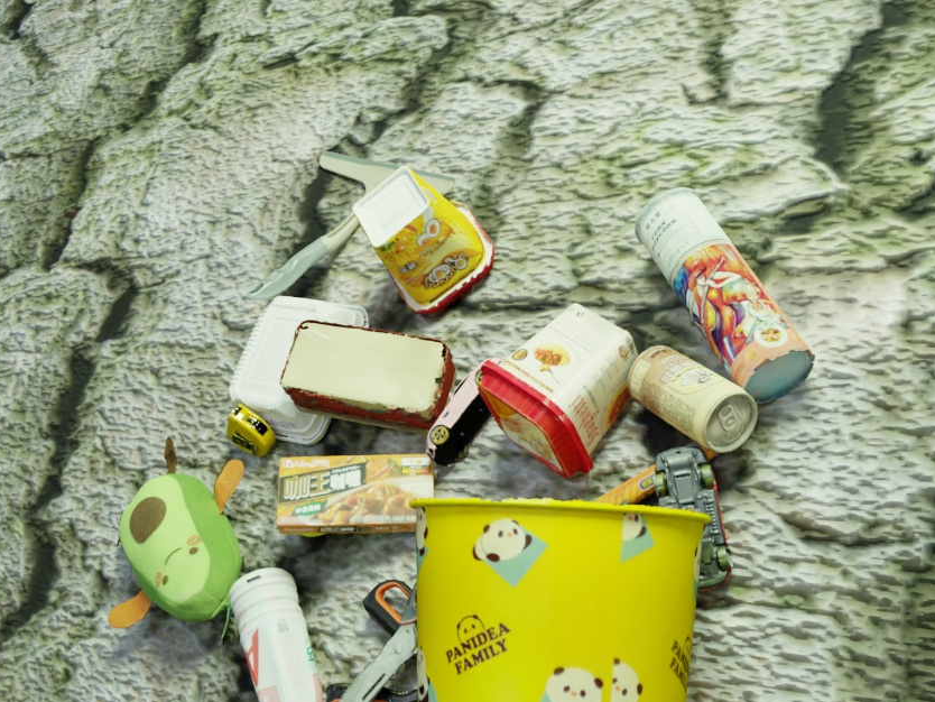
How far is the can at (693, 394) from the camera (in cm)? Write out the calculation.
Endpoints: (637, 356), (749, 437)
True span ≈ 12.0 cm
Span in the image = √((749 − 637)² + (437 − 356)²) = 138 px
Focal length ≈ 1030 px
Distance = focal length × true span / span in the image = 1030 × 12.0 / 138 = 89.6 cm
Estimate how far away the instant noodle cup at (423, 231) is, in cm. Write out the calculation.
Endpoints: (383, 181), (464, 293)
True span ≈ 14.8 cm
Span in the image = √((464 − 383)² + (293 − 181)²) = 138 px
Distance = focal length × true span / span in the image = 1030 × 14.8 / 138 = 110.5 cm
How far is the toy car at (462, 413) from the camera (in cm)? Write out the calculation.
Endpoints: (479, 393), (434, 462)
True span ≈ 8.3 cm
Span in the image = √((479 − 434)² + (462 − 393)²) = 82 px
Distance = focal length × true span / span in the image = 1030 × 8.3 / 82 = 104.3 cm
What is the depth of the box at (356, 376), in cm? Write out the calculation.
Endpoints: (285, 361), (450, 390)
True span ≈ 17.2 cm
Span in the image = √((450 − 285)² + (390 − 361)²) = 168 px
Distance = focal length × true span / span in the image = 1030 × 17.2 / 168 = 105.5 cm
